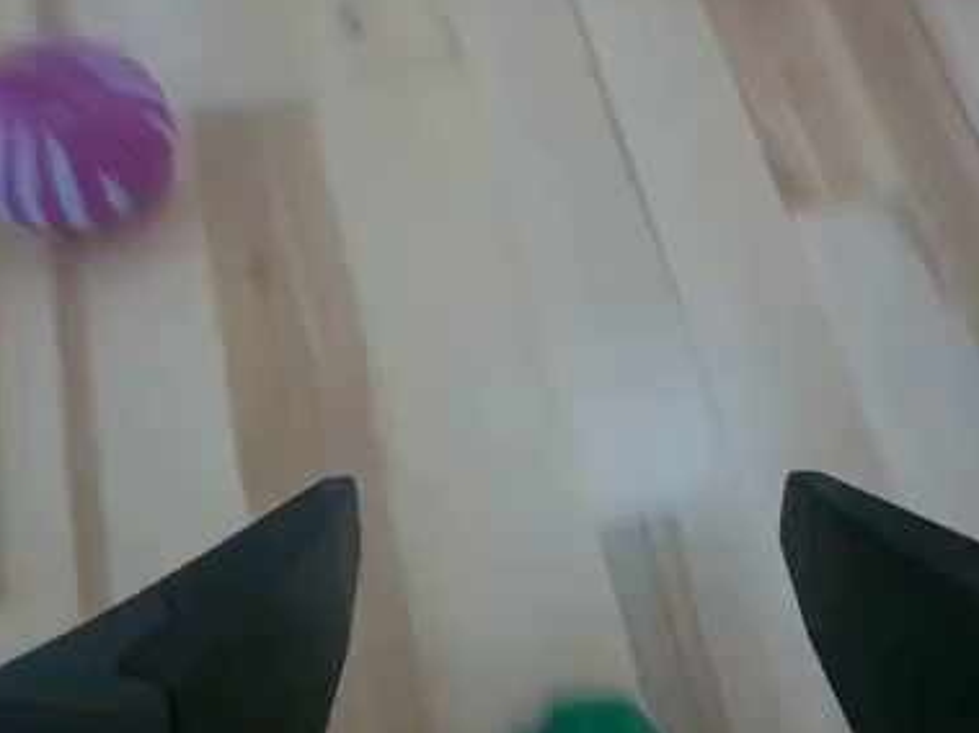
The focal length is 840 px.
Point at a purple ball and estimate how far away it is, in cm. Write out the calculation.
Location: (63, 122)
Endpoints: (64, 40), (64, 236)
Size in pixels = 236 - 40 = 196 px
Real size: about 5.0 cm
Distance from the camera = focal length * real size / size in pixels = 840 * 5.0 / 196 = 21.4 cm
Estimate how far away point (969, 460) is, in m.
0.245
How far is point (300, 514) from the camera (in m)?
0.093
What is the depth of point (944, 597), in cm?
7.3
